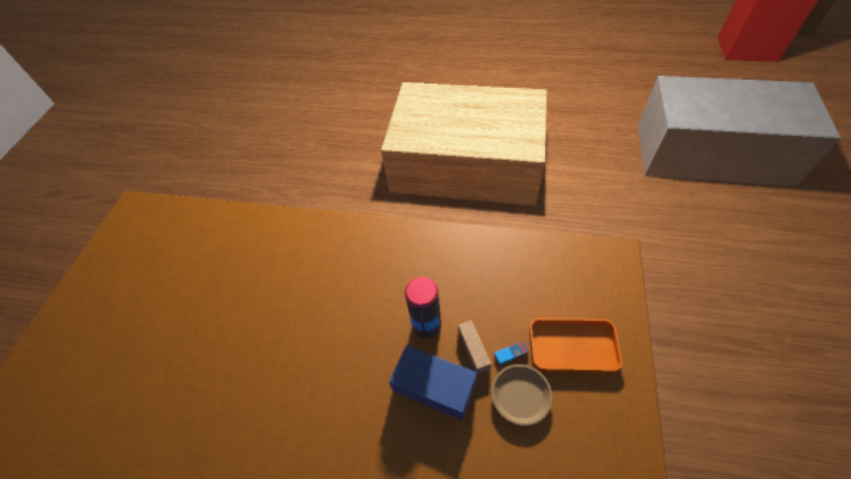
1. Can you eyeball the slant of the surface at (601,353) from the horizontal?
approximately 0°
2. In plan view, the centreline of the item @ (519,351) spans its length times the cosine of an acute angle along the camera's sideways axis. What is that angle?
approximately 20°
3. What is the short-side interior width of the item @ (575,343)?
approximately 8cm
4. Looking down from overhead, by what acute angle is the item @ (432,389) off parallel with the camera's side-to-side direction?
approximately 23°
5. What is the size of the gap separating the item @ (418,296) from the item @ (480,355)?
approximately 3cm
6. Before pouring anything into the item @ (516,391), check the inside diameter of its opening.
approximately 9cm
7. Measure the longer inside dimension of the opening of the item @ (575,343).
approximately 14cm
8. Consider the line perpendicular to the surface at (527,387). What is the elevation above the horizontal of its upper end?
approximately 90°
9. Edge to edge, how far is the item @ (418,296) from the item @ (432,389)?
approximately 4cm
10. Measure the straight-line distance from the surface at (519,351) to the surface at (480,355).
approximately 7cm
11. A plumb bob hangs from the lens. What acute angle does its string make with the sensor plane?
approximately 55°
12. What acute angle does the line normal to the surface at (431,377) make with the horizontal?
approximately 90°
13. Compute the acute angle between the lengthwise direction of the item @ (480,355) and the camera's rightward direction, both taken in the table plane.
approximately 70°
